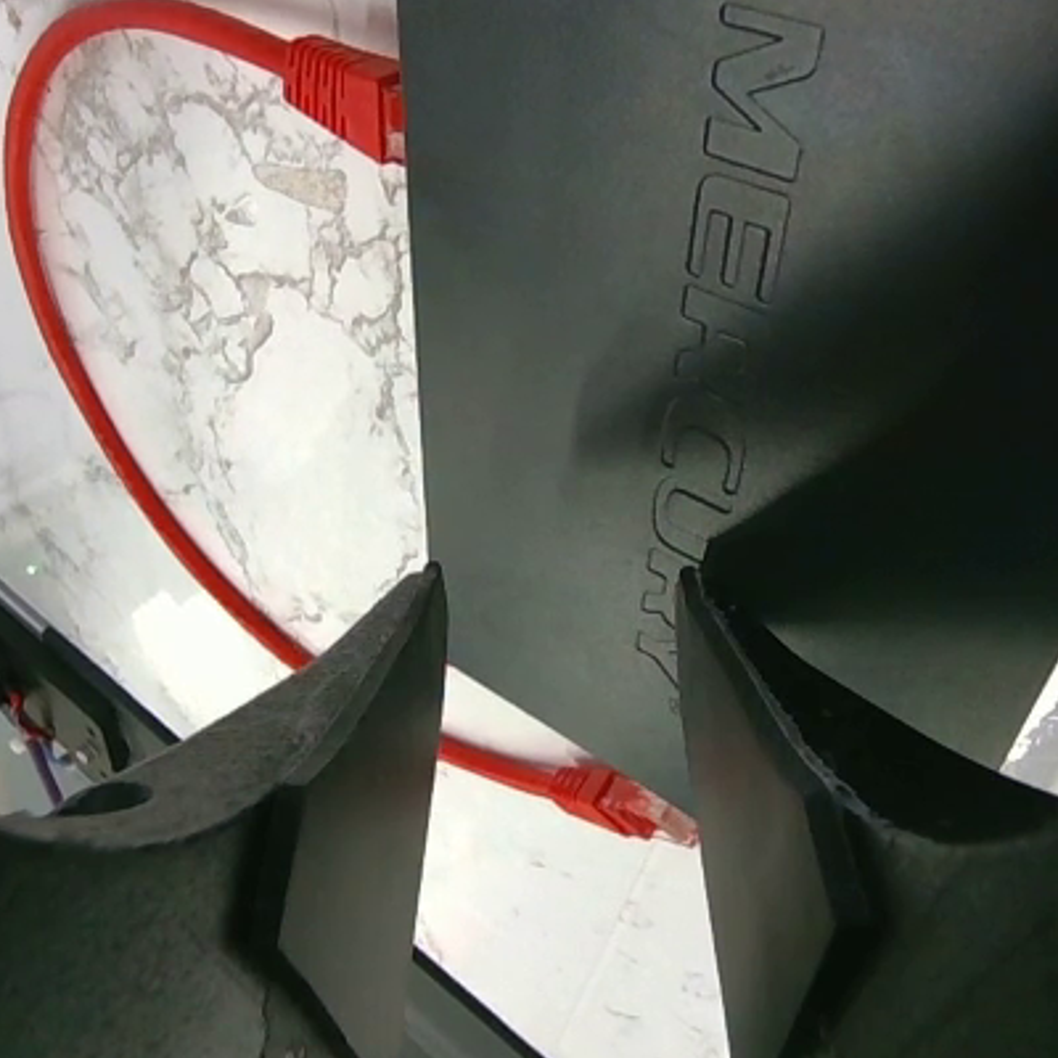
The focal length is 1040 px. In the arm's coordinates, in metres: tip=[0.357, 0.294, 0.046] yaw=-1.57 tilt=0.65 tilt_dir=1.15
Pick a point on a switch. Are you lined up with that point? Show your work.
Switch: at (789, 215)
Spot straight below the gripper: (605, 552)
Offset right in the picture ≈ 0.024 m
Offset up in the picture ≈ 0.060 m
Picture right, in the arm's axes = (cos(yaw), sin(yaw)) = (cos(-1.57), sin(-1.57)) = (0.001, -1.000)
Picture up, in the arm's axes = (-sin(yaw), cos(yaw)) = (1.000, 0.001)
Move = offset right · picture right + offset up · picture up = 0.024 · (0.001, -1.000) + 0.060 · (1.000, 0.001) = (0.060, -0.024) m
Target = tip + move = (0.357, 0.294) + (0.060, -0.024) = (0.417, 0.270) m
Length of the move = √(0.060² + (-0.024)²) = 0.065 m
Lined up (within 0.02 m)? 0.065 ≥ 0.02, so no
